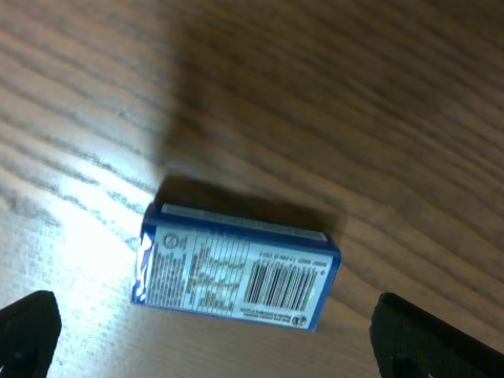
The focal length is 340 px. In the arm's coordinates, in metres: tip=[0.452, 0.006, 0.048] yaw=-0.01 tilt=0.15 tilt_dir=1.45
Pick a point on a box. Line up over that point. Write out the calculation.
Box: pixel (227, 267)
Going straight down, the gripper lands at: (209, 253)
Offset right in the picture ≈ 0.007 m
Offset up in the picture ≈ -0.006 m
Picture right, in the arm's axes = (cos(yaw), sin(yaw)) = (cos(-0.01), sin(-0.01)) = (1.000, -0.010)
Picture up, in the arm's axes = (-sin(yaw), cos(yaw)) = (0.010, 1.000)
Move = offset right × picture right + offset up × picture up = 0.007 × (1.000, -0.010) + (-0.006) × (0.010, 1.000) = (0.007, -0.006) m
New position = tip + move = (0.452, 0.006) + (0.007, -0.006) = (0.459, 0.000) m
Length of the move = √(0.007² + (-0.006)²) = 0.009 m
Already lined up (within 0.02 m)? 0.009 < 0.02, so yes
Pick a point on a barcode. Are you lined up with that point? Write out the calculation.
Barcode: pixel (280, 282)
Going straight down, the gripper lands at: (209, 253)
Offset right in the picture ≈ 0.028 m
Offset up in the picture ≈ -0.013 m
Picture right, in the arm's axes = (cos(yaw), sin(yaw)) = (cos(-0.01), sin(-0.01)) = (1.000, -0.010)
Picture up, in the arm's axes = (-sin(yaw), cos(yaw)) = (0.010, 1.000)
Move = offset right × picture right + offset up × picture up = 0.028 × (1.000, -0.010) + (-0.013) × (0.010, 1.000) = (0.028, -0.013) m
New position = tip + move = (0.452, 0.006) + (0.028, -0.013) = (0.480, -0.007) m
Length of the move = √(0.028² + (-0.013)²) = 0.031 m
Lined up (within 0.02 m)? 0.031 ≥ 0.02, so no
